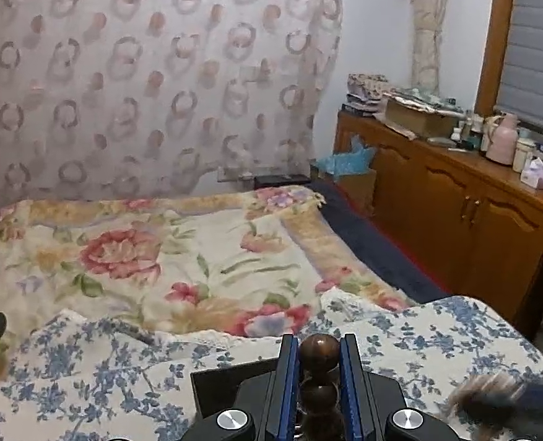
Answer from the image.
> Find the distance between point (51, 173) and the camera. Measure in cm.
about 180.4cm
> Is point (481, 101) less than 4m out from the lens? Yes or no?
yes
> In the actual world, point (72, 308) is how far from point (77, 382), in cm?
about 57.4cm
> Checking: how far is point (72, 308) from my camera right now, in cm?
about 82.9cm
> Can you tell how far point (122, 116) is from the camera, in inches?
about 73.1in
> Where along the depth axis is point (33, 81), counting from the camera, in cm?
about 157.6cm
